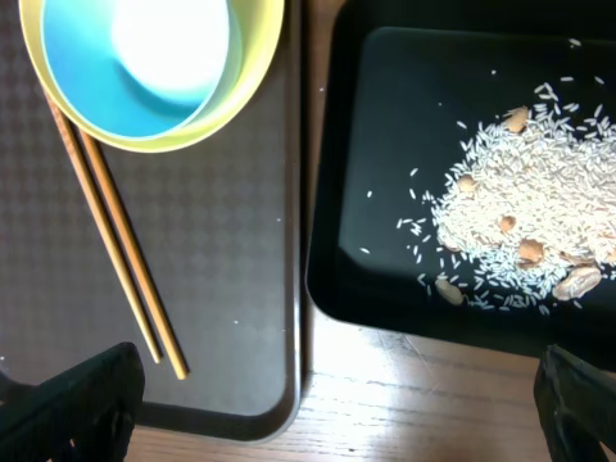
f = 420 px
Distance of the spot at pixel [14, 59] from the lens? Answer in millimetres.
320
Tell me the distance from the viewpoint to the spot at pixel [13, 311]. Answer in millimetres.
363
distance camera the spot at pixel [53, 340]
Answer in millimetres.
357
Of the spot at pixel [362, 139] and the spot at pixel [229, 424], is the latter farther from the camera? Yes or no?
yes
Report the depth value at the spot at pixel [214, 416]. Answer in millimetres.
328
